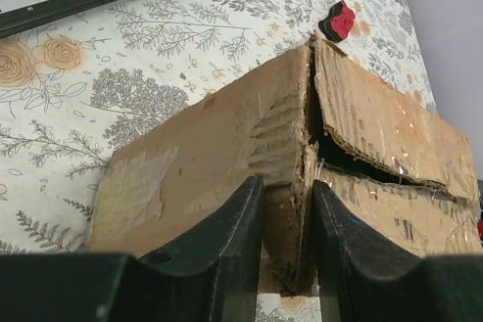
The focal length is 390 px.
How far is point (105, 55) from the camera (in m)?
0.33
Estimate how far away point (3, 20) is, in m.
0.26
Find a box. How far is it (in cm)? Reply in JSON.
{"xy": [310, 116], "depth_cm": 15.2}
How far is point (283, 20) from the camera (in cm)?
51.5
